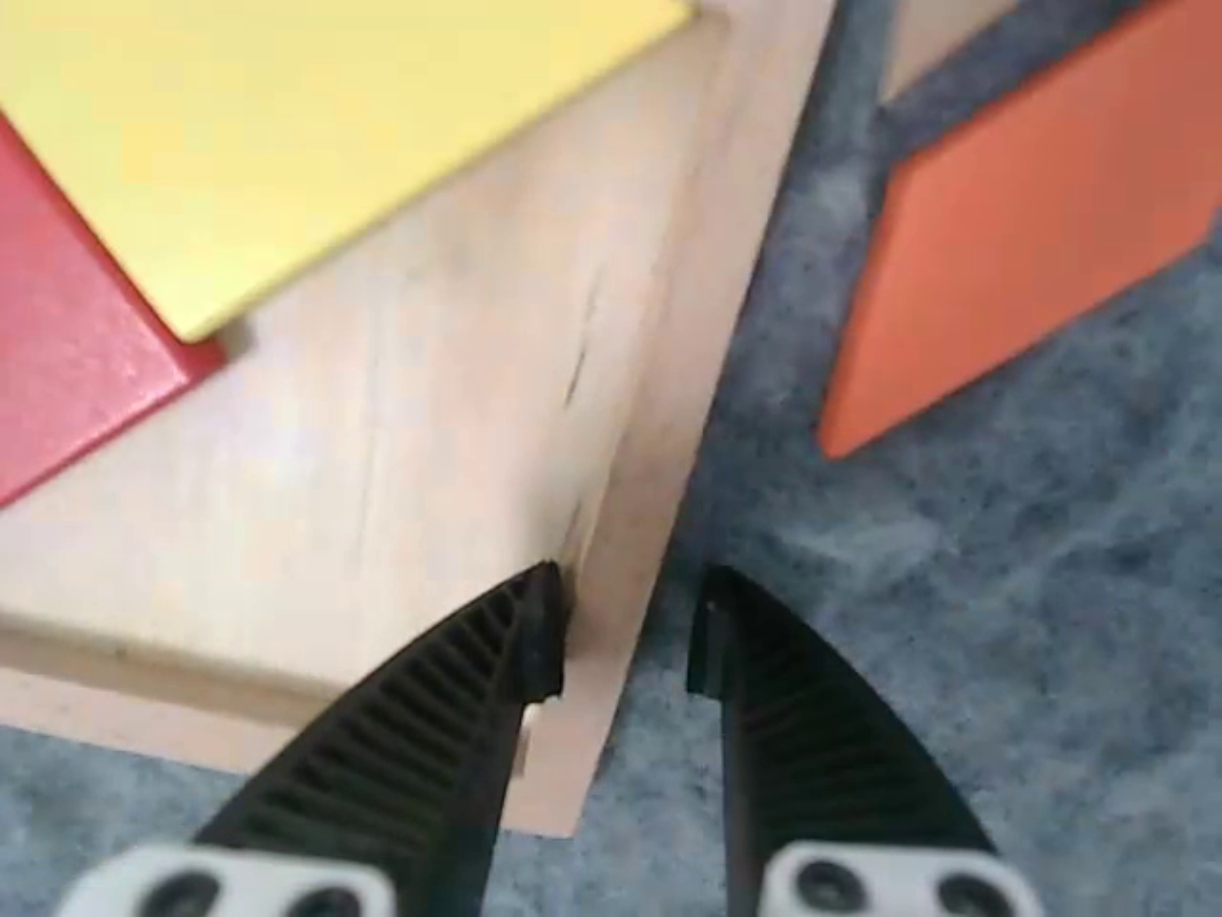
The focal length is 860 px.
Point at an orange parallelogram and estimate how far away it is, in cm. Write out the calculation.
Position in the image: (1033, 230)
Edge pixels: (960, 127), (1076, 313)
Size in the image = sqrt((1076 - 960)^2 + (313 - 127)^2) = 219 px
Physical size: about 2.6 cm
Depth = focal length * physical size / size in the image = 860 * 2.6 / 219 = 10.2 cm
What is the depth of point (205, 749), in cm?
12.5
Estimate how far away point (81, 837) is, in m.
0.144
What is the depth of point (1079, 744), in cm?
13.3
